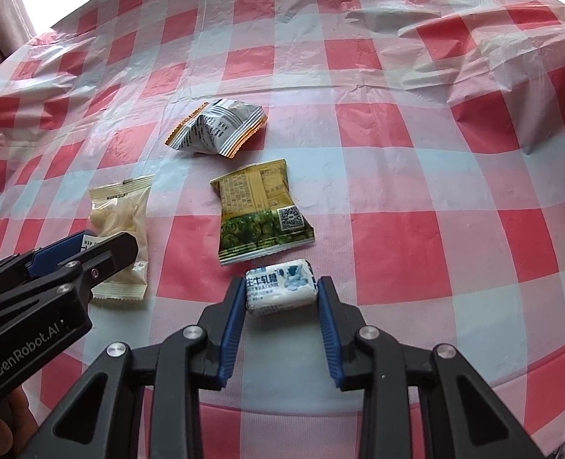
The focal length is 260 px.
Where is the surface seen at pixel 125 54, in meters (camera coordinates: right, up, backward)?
(-0.244, 0.267, -0.284)

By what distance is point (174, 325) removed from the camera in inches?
5.11

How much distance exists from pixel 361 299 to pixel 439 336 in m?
0.050

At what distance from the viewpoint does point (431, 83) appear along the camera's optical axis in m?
0.193

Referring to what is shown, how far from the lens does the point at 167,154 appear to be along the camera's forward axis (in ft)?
0.641

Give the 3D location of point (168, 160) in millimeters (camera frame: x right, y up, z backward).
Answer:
(-92, 55, -192)

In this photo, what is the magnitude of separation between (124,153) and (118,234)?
0.122 m

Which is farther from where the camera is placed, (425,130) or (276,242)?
(425,130)

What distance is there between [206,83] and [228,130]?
11.9 cm

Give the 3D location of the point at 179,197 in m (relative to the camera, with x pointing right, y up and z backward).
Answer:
(-0.071, 0.022, -0.172)

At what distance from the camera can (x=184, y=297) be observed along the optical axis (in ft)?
0.452

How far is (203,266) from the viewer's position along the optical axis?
146 millimetres

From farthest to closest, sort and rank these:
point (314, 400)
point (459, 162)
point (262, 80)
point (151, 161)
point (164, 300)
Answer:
point (262, 80) > point (151, 161) > point (459, 162) > point (164, 300) > point (314, 400)

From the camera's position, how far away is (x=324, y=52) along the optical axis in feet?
0.757

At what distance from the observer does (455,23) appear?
0.161 m

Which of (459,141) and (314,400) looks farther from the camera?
(459,141)

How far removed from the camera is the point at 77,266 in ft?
0.290

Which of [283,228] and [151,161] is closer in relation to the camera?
[283,228]

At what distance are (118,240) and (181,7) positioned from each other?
37.0 centimetres

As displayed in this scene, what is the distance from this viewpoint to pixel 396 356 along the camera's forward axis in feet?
0.224

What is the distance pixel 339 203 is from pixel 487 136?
0.158 m

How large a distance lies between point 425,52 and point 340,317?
0.269m

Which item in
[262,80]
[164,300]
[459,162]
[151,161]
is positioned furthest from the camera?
[262,80]
